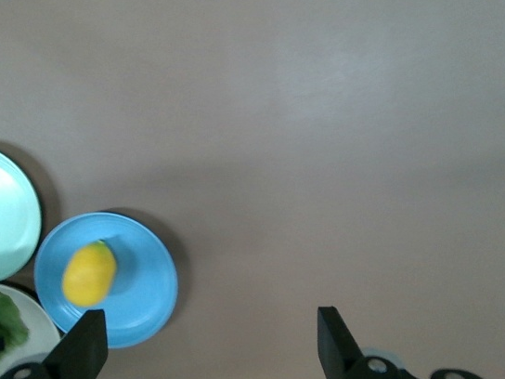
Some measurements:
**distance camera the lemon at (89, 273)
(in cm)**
45.8

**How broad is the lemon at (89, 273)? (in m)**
0.062

